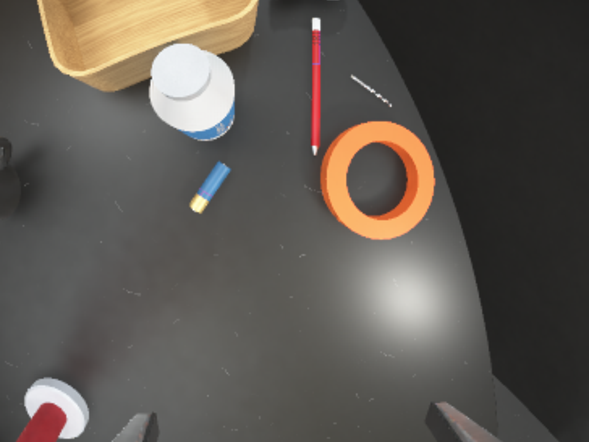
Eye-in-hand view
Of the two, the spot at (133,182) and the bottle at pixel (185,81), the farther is the spot at (133,182).
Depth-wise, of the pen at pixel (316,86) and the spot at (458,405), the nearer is the pen at pixel (316,86).
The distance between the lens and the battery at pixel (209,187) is 0.316 m.
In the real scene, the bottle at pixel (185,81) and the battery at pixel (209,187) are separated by 0.157 m, point to point.
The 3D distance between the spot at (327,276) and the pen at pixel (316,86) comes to 0.190 m.
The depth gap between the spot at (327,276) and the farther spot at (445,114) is 0.436 m.
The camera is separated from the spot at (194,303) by 0.345 m.
